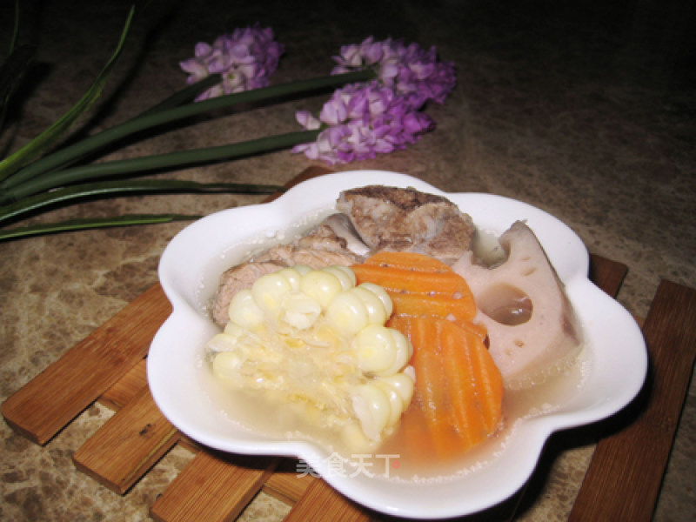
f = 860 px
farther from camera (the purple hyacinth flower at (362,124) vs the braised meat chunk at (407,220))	The purple hyacinth flower
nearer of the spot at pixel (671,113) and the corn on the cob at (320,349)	The corn on the cob at (320,349)
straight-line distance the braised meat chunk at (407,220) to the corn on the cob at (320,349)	6.4 cm
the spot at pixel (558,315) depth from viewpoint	21.8 cm
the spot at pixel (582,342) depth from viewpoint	22.4 cm
